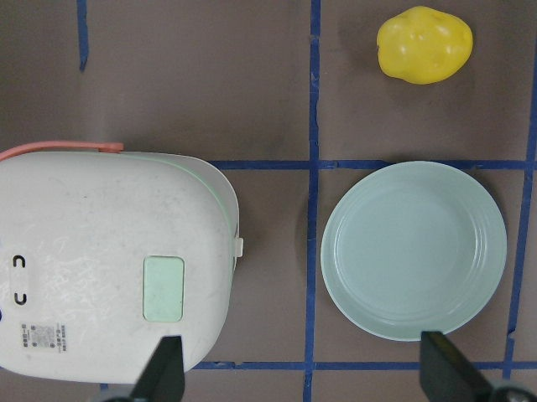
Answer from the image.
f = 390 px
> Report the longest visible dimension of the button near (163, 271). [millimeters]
About 45 millimeters.
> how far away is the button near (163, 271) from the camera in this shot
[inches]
Close to 10 inches.
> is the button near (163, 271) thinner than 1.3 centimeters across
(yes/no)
no
